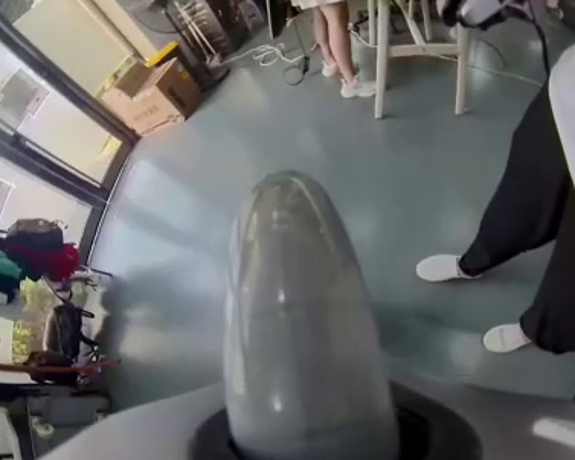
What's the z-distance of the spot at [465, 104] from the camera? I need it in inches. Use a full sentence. The distance from the camera to the spot at [465, 104] is 40.9 in.
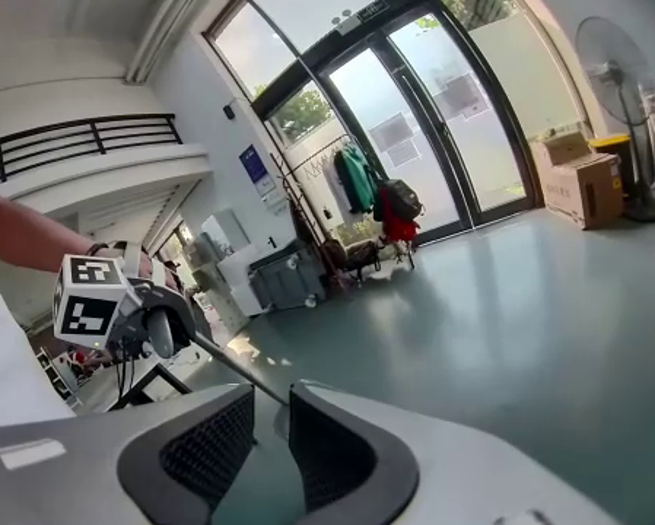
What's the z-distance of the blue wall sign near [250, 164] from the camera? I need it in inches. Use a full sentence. The distance from the camera to the blue wall sign near [250, 164] is 103.0 in.
